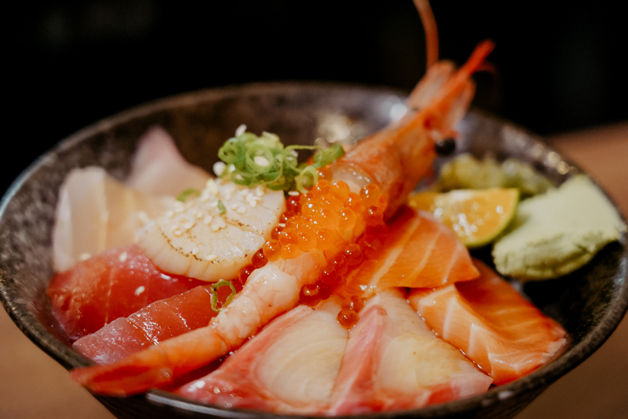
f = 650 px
What's the real length of the lemon wedge, longest dimension?
A: 0.035 m B: 0.063 m
A
To pick up the lemon wedge, how wide is it across?
A: 0.096 m B: 0.056 m C: 0.019 m D: 0.033 m
C
What's the z-distance of the whole shrimp from the camera?
A: 0.165 m B: 0.114 m
A
Which sits further from the lens, the lemon wedge or the orange salmon slice at pixel column 491, row 324?
A: the orange salmon slice B: the lemon wedge
B
